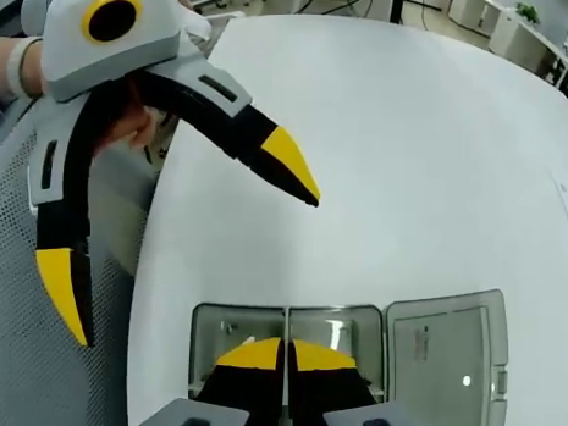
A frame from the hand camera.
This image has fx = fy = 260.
[INFO] range delta pixel (208, 208) minus pixel (218, 348): 6.2 cm
[INFO] range delta pixel (373, 88) minus pixel (336, 194): 8.3 cm
[INFO] range delta pixel (469, 48) minus pixel (141, 392): 29.8 cm
[INFO] pixel (475, 164) depth value: 25.1 cm
[INFO] distance pixel (475, 164) to pixel (336, 194): 19.3 cm
